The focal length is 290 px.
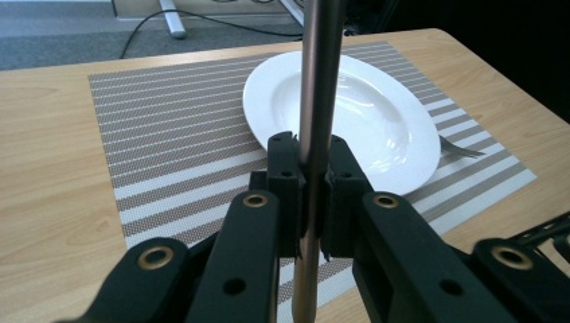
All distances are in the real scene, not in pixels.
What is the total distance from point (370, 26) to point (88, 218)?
1876mm

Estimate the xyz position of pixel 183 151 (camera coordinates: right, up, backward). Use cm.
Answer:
(-9.6, 1.0, -27.6)

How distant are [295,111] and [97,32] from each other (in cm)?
143.1

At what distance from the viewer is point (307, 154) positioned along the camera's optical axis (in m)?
0.084

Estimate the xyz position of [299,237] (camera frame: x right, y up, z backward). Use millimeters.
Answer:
(4, -22, -87)

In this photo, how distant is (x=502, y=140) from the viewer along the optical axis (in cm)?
38.9

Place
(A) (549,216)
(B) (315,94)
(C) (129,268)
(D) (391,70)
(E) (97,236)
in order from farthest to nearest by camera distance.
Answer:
(D) (391,70)
(A) (549,216)
(E) (97,236)
(B) (315,94)
(C) (129,268)

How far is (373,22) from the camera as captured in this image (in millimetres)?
1706

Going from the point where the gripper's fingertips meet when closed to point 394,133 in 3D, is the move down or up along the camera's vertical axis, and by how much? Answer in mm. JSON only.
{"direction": "up", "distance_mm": 26}

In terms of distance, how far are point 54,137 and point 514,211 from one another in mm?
464

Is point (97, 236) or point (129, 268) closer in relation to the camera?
point (129, 268)

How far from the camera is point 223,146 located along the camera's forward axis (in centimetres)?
28.9

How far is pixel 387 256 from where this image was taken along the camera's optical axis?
0.060m

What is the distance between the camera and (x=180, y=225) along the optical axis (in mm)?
231

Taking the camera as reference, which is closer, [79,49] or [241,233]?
[241,233]

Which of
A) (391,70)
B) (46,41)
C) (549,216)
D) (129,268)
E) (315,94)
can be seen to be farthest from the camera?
(46,41)

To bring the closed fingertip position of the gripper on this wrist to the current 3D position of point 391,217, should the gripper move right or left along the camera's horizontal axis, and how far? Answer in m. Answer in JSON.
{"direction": "right", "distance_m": 0.020}

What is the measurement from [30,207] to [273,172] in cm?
23.4

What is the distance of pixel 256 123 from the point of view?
268 mm

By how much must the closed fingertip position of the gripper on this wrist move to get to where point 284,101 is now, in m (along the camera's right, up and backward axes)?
(-0.006, 0.062, -0.217)

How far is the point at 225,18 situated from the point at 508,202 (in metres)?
1.675

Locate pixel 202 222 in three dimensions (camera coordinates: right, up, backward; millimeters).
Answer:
(-67, -49, -236)

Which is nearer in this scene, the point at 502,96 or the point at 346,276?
the point at 346,276

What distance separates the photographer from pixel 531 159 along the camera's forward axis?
0.377 metres

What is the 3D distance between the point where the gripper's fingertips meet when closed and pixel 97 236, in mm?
188

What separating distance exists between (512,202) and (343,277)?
231 millimetres

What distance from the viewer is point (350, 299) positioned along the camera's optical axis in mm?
223
